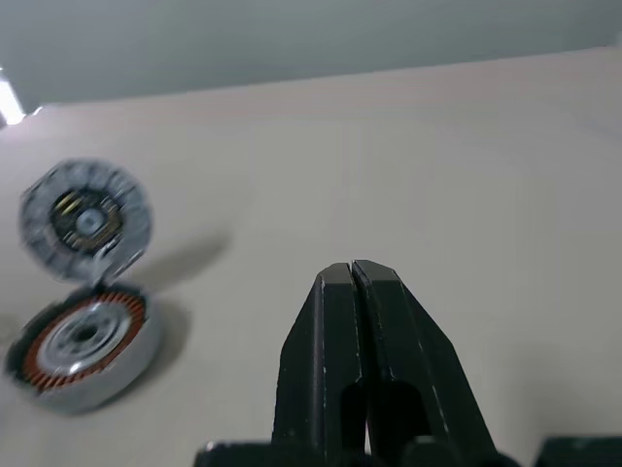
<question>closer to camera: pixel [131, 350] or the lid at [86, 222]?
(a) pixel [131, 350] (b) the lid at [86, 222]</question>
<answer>a</answer>
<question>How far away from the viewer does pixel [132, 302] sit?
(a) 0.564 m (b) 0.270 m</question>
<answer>b</answer>
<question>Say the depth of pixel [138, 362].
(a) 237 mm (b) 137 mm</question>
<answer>a</answer>
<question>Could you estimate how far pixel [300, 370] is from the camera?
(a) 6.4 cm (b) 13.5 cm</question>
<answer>a</answer>
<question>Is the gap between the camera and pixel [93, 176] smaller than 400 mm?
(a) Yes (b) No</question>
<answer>a</answer>
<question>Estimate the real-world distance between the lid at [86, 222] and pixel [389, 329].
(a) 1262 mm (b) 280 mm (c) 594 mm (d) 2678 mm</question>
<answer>b</answer>
